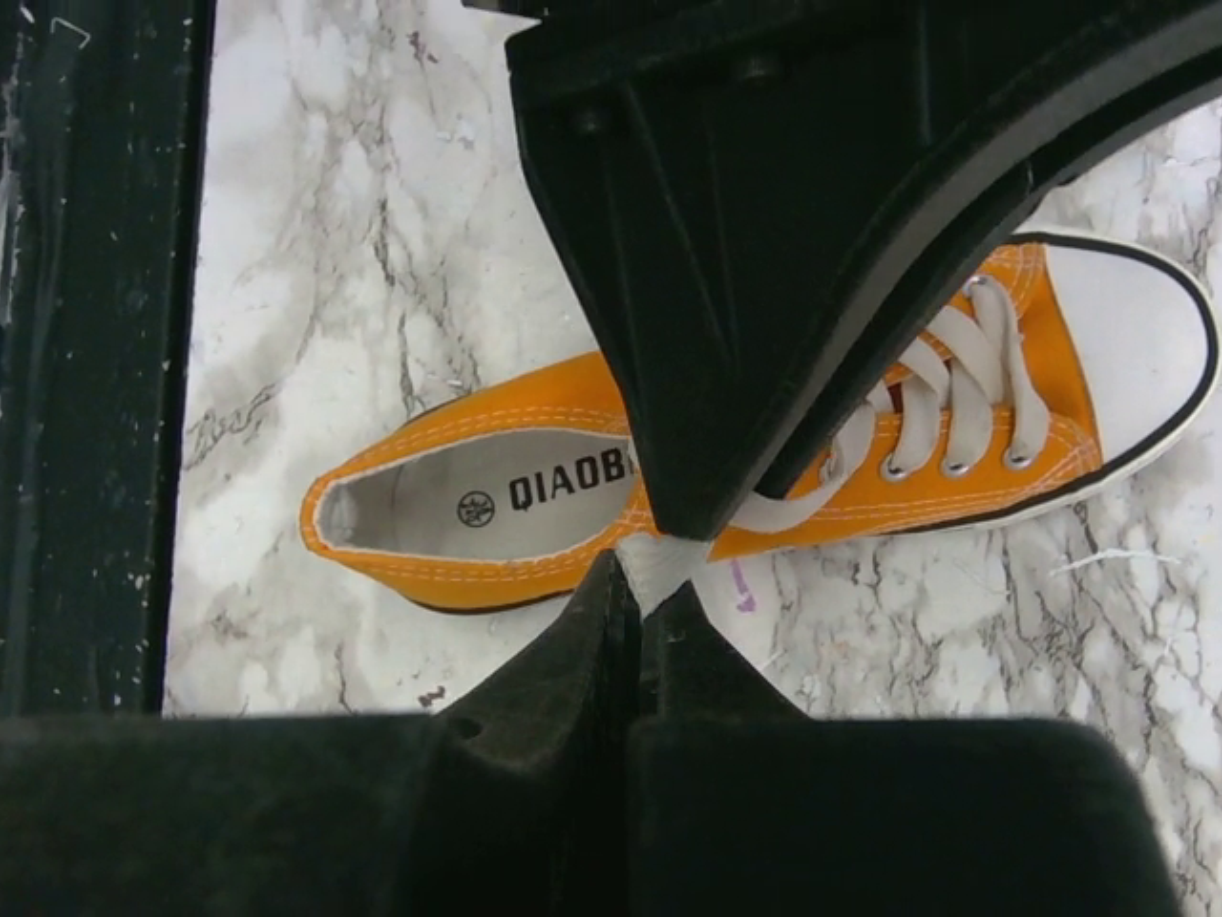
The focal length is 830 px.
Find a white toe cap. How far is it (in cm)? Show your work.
Position in the image: (1135, 306)
Edges: (1115, 243), (1172, 435)
Apparent size = √((1172 - 1115)² + (435 - 243)²) = 200 px
Physical size ≈ 5.5 cm
Distance = focal length · physical size / apparent size = 830 · 5.5 / 200 = 22.8 cm
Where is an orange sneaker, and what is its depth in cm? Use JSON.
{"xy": [1045, 390], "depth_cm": 21.7}
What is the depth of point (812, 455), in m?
0.155
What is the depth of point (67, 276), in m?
0.290
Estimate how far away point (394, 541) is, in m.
0.230
